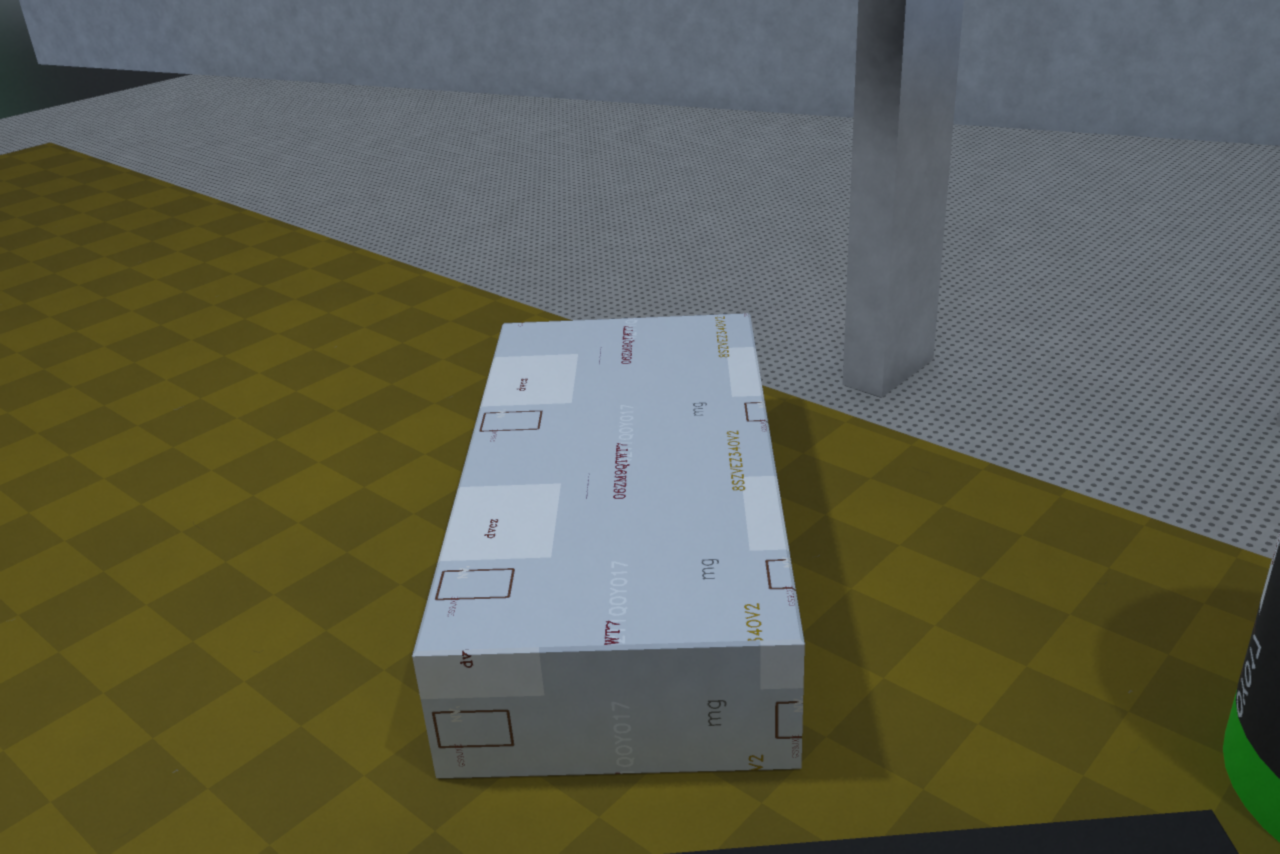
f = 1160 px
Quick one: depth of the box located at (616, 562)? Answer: 28 cm
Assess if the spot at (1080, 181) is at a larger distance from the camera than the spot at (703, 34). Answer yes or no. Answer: no
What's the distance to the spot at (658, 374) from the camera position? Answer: 36 cm
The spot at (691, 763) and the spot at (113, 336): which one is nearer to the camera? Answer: the spot at (691, 763)
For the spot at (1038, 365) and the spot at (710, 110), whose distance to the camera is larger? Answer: the spot at (710, 110)
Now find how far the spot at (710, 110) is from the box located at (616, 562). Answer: 376 cm
